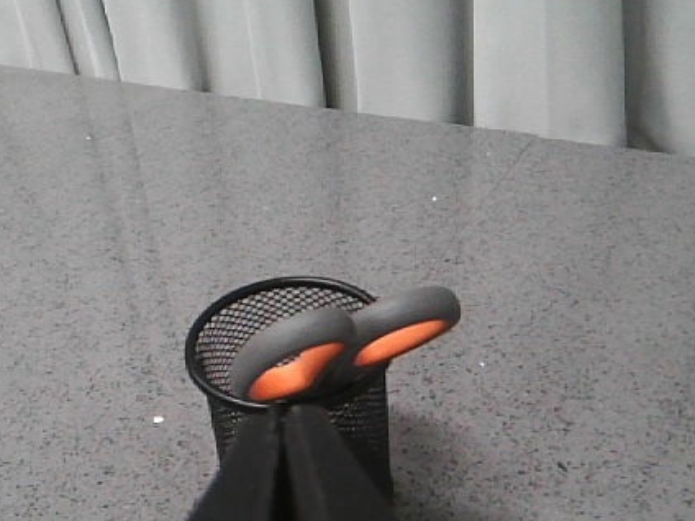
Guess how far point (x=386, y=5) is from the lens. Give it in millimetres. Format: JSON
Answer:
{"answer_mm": 721}
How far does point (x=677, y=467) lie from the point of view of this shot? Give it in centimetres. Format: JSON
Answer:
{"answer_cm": 39.5}
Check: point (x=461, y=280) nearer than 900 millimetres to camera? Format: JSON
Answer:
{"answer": true}
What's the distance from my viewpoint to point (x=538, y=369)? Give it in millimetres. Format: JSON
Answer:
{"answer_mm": 459}
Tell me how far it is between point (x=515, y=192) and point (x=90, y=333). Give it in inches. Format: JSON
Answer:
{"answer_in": 13.2}
